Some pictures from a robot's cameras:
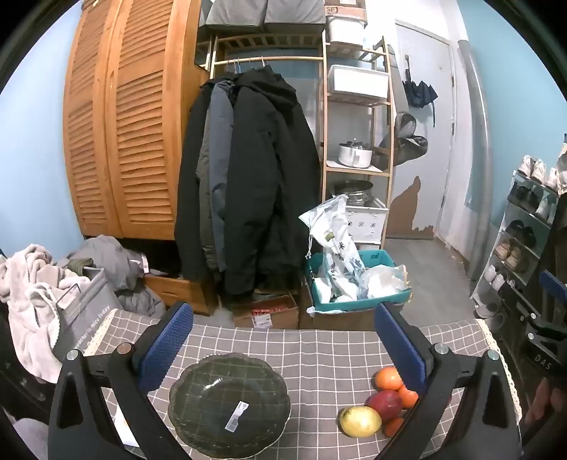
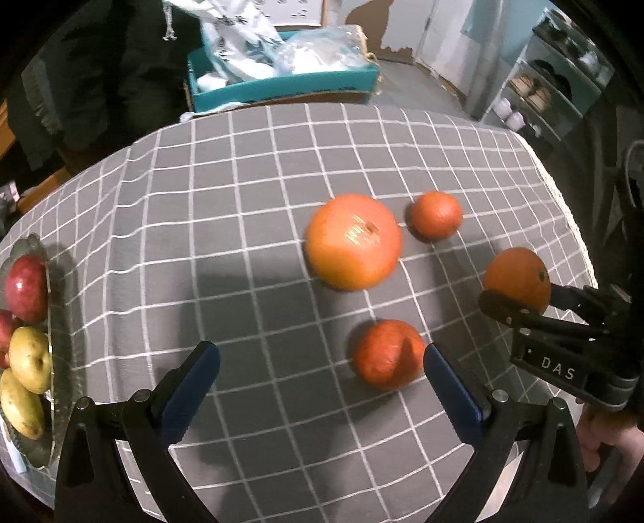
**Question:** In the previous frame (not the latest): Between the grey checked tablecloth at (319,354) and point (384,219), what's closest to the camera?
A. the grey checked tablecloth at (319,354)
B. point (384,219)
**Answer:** A

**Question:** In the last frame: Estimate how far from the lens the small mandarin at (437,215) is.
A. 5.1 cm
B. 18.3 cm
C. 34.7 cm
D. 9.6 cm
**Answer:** B

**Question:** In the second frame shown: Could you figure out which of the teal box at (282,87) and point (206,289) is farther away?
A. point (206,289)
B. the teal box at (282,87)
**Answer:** B

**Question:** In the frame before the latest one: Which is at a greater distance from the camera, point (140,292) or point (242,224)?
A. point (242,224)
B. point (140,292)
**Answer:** B

